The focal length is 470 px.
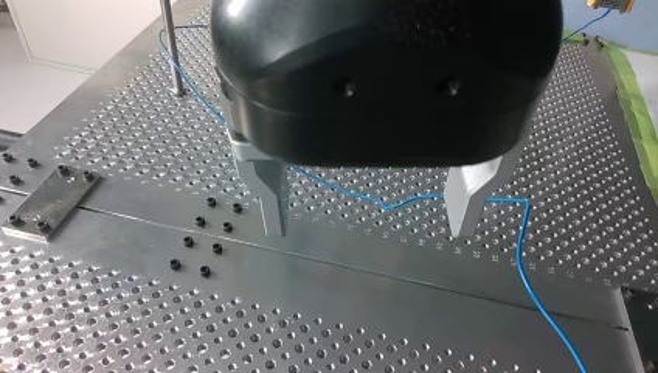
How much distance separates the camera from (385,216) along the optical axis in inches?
21.20

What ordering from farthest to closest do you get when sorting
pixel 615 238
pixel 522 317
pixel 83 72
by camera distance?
1. pixel 83 72
2. pixel 615 238
3. pixel 522 317

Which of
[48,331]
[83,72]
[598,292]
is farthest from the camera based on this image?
[83,72]

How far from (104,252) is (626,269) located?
1.799 ft

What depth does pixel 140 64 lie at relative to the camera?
713 millimetres

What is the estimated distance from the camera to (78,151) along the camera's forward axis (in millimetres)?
562

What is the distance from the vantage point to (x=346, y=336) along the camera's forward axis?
426mm

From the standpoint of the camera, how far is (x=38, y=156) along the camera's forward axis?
54.9 centimetres

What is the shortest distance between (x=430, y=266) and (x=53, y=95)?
5.629 ft

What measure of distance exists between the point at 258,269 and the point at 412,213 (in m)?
0.191

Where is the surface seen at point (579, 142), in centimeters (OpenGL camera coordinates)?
(35.5, 8.6, -68.7)

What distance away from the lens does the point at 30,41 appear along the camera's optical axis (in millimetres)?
1799

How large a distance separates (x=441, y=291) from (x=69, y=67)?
6.180 feet

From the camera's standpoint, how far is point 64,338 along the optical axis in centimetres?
39.8

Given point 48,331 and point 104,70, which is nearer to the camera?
point 48,331

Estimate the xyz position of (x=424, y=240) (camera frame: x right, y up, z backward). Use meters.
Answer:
(0.099, -0.043, -0.520)

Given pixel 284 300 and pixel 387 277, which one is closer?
pixel 284 300

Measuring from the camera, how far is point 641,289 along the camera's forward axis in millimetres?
494

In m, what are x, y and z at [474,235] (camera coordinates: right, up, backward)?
(0.157, -0.038, -0.531)

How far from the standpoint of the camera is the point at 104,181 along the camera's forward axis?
1.744 feet

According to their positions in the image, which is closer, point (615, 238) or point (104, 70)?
point (615, 238)

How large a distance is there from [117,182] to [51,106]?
1399mm

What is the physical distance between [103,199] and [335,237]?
10.04 inches
